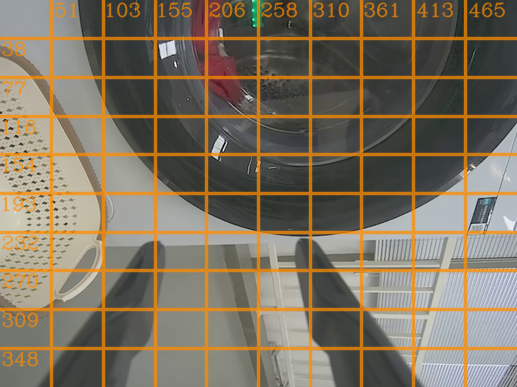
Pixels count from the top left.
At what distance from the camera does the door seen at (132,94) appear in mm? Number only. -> 412
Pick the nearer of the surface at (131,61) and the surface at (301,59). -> surface at (131,61)
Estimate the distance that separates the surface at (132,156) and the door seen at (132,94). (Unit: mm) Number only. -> 98
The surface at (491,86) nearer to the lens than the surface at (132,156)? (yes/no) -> Yes
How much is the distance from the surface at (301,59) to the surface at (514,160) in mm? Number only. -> 305
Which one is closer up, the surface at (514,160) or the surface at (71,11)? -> surface at (71,11)
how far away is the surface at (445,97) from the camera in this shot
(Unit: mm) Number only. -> 399
